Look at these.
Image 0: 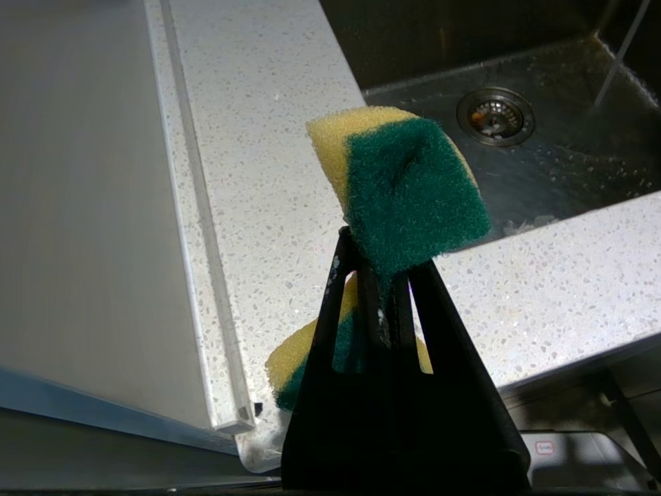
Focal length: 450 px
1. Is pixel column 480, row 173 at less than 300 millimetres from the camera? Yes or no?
no
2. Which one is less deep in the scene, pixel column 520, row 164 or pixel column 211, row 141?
pixel column 211, row 141
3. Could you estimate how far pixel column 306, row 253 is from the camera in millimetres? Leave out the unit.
348
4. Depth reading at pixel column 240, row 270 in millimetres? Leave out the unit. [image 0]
344
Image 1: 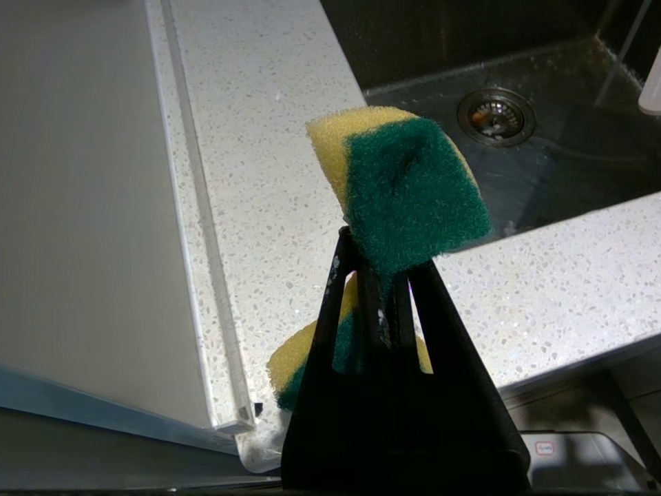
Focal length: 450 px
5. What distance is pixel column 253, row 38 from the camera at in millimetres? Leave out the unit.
465
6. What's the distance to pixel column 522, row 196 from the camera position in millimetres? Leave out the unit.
627
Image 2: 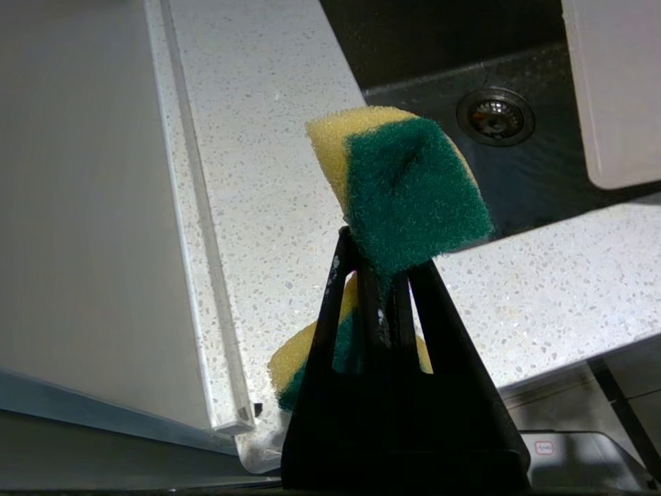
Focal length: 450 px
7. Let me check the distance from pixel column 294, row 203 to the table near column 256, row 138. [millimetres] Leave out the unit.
79
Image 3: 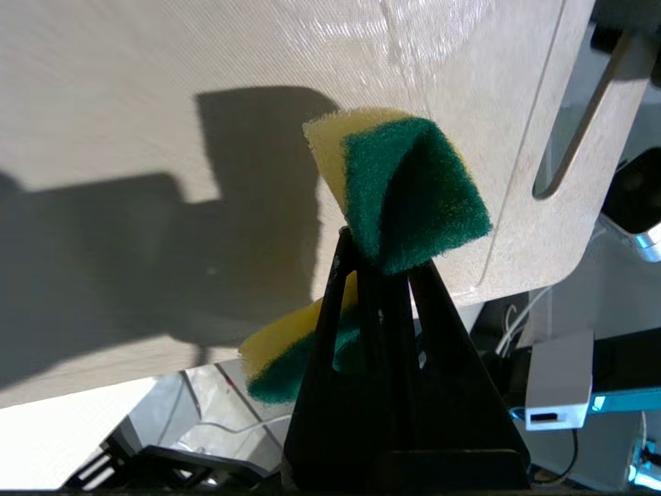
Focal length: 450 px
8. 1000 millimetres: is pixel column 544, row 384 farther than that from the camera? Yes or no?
no
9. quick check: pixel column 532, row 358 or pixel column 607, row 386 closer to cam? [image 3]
pixel column 607, row 386
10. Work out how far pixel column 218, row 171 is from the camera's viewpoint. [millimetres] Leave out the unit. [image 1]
387
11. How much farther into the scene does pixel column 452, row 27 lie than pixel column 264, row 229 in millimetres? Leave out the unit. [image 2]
305
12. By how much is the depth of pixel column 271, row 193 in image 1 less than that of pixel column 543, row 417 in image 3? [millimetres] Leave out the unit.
132
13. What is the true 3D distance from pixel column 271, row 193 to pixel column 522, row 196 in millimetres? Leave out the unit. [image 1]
407
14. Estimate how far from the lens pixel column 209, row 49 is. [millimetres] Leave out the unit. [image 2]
460
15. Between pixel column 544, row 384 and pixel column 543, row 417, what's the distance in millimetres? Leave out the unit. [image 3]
36
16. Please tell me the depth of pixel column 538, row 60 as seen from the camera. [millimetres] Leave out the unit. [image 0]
738
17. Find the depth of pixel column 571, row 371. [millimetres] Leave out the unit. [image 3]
503
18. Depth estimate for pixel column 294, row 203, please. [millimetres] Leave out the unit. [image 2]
368
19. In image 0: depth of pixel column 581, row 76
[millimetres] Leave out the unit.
726
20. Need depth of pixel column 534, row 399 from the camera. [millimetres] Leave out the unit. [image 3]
512
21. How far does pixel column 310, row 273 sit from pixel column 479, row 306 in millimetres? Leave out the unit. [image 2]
124
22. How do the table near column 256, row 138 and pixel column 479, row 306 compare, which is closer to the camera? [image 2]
pixel column 479, row 306
